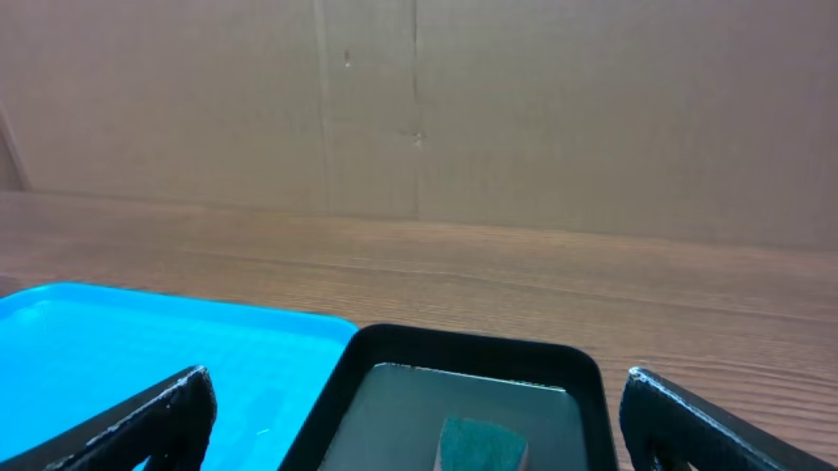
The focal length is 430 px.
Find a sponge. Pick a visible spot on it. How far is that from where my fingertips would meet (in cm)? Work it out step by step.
Where the fingertips would meet: pixel (414, 389), depth ≈ 9.5 cm
Sponge: pixel (481, 446), depth ≈ 25.5 cm
Forward = object depth - fingertip depth = 25.5 - 9.5 = 16.0 cm
Right of the fingertips ≈ 4.0 cm
Down from the fingertips ≈ 9.4 cm
Total distance = √(forward² + right² + down²) = √(16.0² + 4.0² + 9.4²) = 19.0 cm
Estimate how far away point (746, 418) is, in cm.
30.5
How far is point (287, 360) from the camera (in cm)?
37.2
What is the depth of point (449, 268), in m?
0.515
